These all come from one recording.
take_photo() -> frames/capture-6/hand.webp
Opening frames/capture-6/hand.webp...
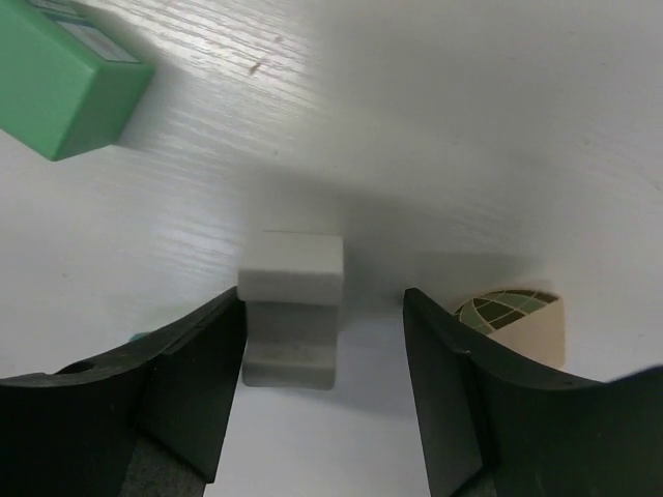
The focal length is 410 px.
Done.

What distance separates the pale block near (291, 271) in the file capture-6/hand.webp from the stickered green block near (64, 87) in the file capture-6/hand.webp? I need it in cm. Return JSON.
{"answer_cm": 7.1}

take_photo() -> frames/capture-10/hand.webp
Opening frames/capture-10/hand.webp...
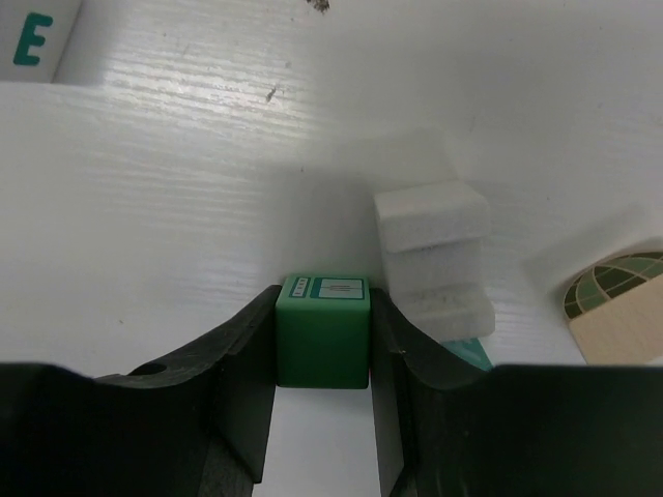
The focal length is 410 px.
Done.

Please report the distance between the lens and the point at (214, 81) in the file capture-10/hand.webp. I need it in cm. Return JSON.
{"answer_cm": 12.7}

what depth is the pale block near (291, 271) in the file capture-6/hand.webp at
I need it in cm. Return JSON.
{"answer_cm": 11.6}

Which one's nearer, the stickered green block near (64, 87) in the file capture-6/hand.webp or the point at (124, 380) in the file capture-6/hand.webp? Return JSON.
{"answer": "point at (124, 380) in the file capture-6/hand.webp"}

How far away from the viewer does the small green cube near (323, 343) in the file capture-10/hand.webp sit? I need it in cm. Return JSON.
{"answer_cm": 12.9}

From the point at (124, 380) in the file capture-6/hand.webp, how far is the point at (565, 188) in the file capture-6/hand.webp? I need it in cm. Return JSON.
{"answer_cm": 13.5}

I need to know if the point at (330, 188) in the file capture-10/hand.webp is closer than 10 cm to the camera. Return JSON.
{"answer": false}

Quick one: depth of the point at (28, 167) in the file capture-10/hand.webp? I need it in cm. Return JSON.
{"answer_cm": 13.6}

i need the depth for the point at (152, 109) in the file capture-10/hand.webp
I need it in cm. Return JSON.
{"answer_cm": 13.0}

